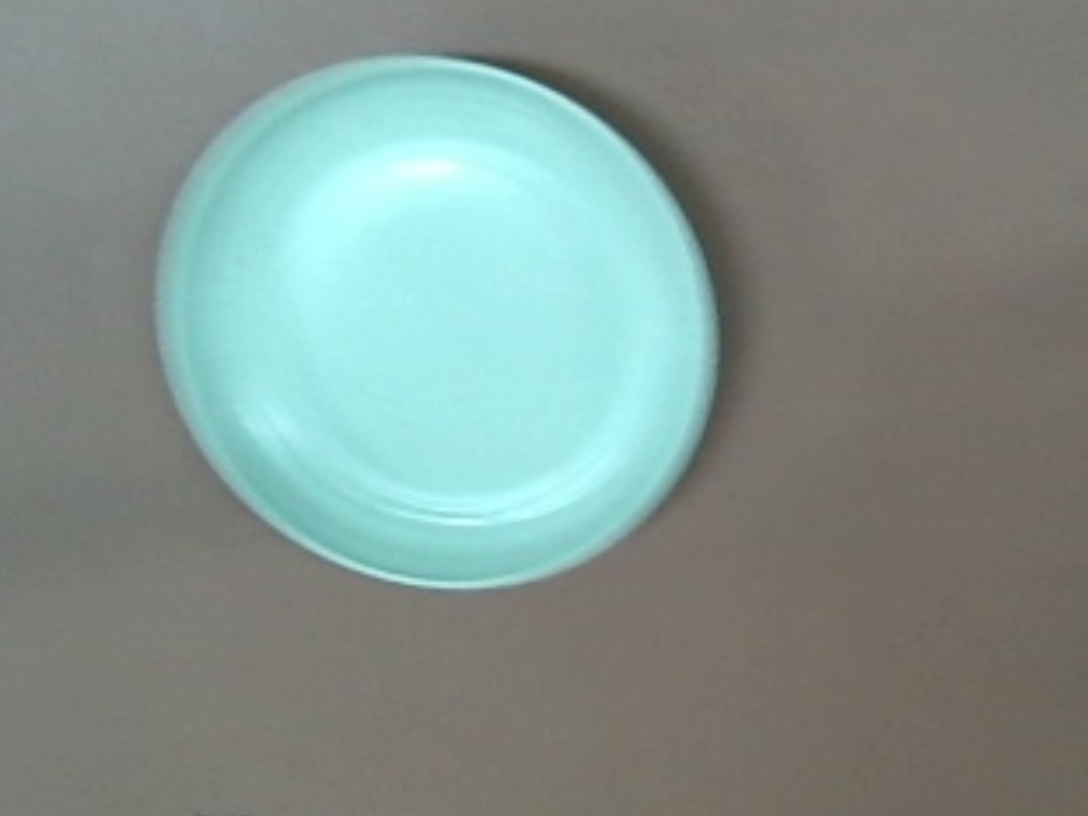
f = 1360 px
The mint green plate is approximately 20.3cm in width.
